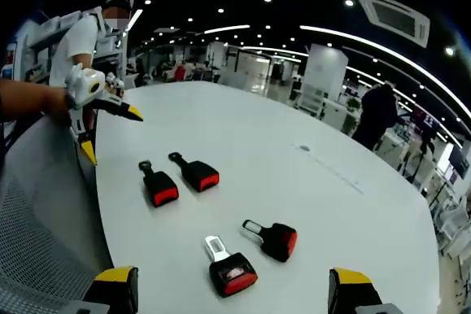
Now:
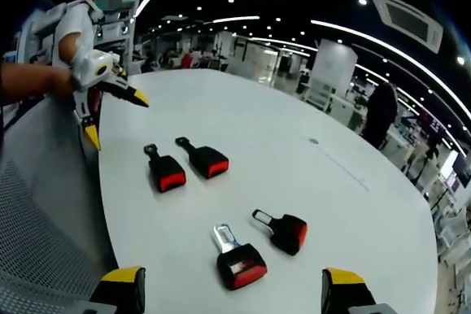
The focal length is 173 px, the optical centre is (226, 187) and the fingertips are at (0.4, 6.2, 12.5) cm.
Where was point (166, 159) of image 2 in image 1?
[159, 175]
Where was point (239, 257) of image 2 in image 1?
[230, 265]
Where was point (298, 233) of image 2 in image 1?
[287, 241]
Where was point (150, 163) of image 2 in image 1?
[144, 179]
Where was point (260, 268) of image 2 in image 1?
[250, 275]
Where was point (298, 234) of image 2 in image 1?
[287, 242]
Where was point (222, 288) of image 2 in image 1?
[215, 295]
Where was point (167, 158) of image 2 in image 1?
[161, 173]
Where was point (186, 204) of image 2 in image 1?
[180, 217]
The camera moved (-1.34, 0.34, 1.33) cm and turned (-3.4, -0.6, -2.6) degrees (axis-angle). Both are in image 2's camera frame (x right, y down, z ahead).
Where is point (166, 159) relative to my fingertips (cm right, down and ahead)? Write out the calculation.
Same point in image 1: (159, 175)
Lens distortion: small
With the camera's turn undone = (159, 175) rotated by (3.4, 0.6, 2.6) degrees = (162, 162)
Shift in x = 162 − 166 = -4 px, too small to triangulate
Depth ≈ 29.9 cm
Right of the camera ≈ -11.0 cm
Down from the camera ≈ -5.0 cm
From the fingertips = (right, down, depth) − fingertips = (-11.0, -5.0, 29.9) − (0.4, 6.2, 12.5) = (-11.4, -11.2, 17.4) cm
Between the fingers? no
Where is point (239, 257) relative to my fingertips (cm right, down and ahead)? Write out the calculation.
Same point in image 1: (230, 265)
Lens distortion: too large to triangulate
Depth ≈ 19.6 cm
Right of the camera ≈ 1.6 cm
Down from the camera ≈ 8.4 cm
From the fingertips = (right, down, depth) − fingertips = (1.6, 8.4, 19.6) − (0.4, 6.2, 12.5) = (1.2, 2.2, 7.1) cm
Between the fingers? no
